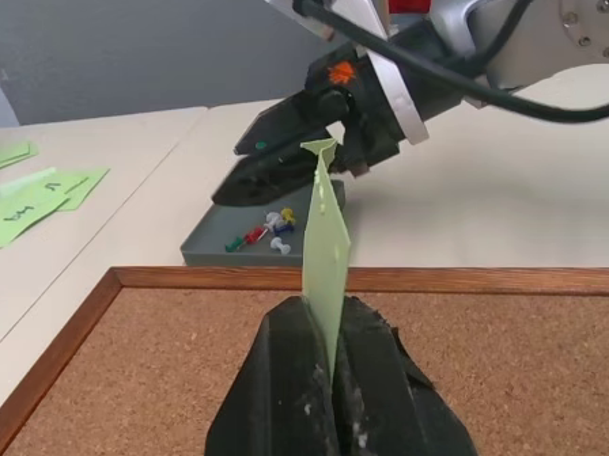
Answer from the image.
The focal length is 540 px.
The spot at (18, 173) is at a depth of 56.5 centimetres.
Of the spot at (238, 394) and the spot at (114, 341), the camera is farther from the spot at (114, 341).
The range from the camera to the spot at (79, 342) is 27.0 centimetres.
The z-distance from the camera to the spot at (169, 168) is 49.3 centimetres.
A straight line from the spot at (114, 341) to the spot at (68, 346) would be 2.5 centimetres long.
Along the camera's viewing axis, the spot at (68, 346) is 26.9 centimetres out.
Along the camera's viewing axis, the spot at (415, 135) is 27.9 centimetres out.
